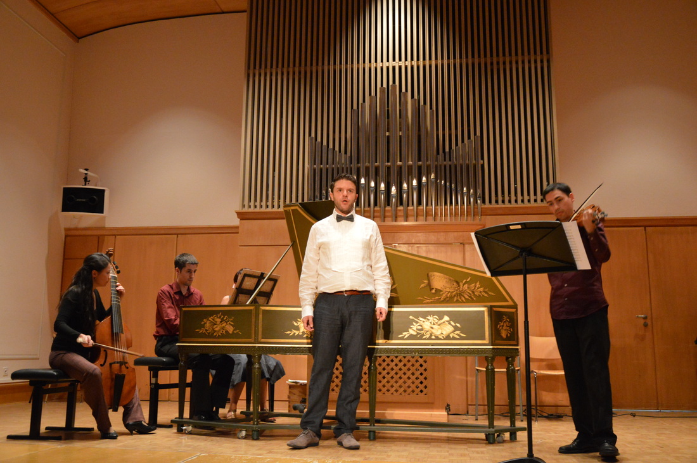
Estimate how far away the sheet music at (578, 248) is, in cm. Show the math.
Opposite edges: (569, 221), (585, 270)
True size ≈ 24.4 cm
Size in pixels = sqrt((585 - 569)^2 + (270 - 221)^2) = 52 px
Focal length ≈ 590 px
Distance = focal length * true size / size in pixels = 590 * 24.4 / 52 = 276.8 cm
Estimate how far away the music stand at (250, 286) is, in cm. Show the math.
Opposite edges: (228, 303), (279, 275)
True size ≈ 41.0 cm
Size in pixels = sqrt((279 - 228)^2 + (303 - 275)^2) = 58 px
Distance = focal length * true size / size in pixels = 590 * 41.0 / 58 = 417.1 cm
